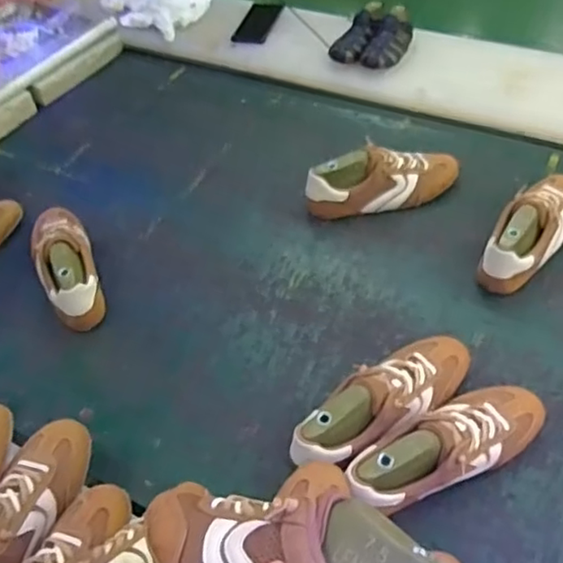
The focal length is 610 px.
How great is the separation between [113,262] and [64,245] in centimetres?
12.7

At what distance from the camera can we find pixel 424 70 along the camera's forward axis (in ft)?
3.814

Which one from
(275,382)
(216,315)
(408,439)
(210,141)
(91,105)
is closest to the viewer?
(408,439)

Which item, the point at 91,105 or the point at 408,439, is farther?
the point at 91,105

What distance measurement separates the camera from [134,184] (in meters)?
1.094

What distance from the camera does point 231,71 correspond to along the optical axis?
51.82 inches

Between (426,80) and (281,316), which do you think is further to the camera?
(426,80)

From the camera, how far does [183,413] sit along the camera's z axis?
2.512ft

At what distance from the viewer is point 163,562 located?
15.10 inches

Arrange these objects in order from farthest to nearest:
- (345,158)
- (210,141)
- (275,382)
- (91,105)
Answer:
(91,105) > (210,141) > (345,158) > (275,382)

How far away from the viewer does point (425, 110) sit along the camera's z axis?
1176 mm

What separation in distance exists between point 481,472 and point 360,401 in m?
0.150

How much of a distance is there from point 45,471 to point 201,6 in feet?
3.813

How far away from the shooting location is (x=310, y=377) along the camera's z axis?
0.791 m

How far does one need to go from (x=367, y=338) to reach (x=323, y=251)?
7.09 inches

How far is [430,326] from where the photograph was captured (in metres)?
0.831

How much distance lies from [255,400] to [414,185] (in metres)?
0.451

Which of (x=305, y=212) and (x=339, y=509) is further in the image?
(x=305, y=212)

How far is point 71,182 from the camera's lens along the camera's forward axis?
3.667 ft

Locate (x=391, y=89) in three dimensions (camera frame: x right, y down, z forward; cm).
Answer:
(21.8, -37.8, 119.7)

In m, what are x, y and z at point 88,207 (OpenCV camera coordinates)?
(-0.334, -0.128, 1.056)

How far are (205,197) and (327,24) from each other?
506mm

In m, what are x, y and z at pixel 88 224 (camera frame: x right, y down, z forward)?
(-0.325, -0.096, 1.032)
